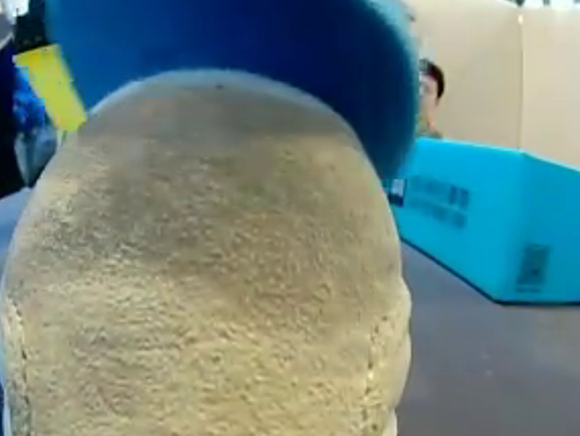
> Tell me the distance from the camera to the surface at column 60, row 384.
Roughly 0.056 metres.
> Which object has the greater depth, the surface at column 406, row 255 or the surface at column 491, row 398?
The surface at column 406, row 255.
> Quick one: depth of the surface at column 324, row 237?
Roughly 0.072 metres.
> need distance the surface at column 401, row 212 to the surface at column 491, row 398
Roughly 0.391 metres.
